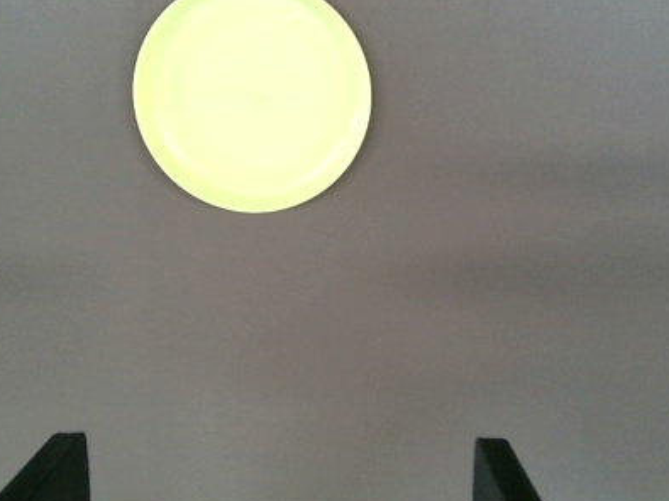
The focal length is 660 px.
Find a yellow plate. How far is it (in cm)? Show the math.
Location: (253, 87)
Edges: (134, 93), (370, 93)
Apparent size = 370 - 134 = 236 px
Physical size: about 18.5 cm
Depth = focal length * physical size / apparent size = 660 * 18.5 / 236 = 51.7 cm
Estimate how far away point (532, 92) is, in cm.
53.7
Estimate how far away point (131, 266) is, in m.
0.564
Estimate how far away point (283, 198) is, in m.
0.545
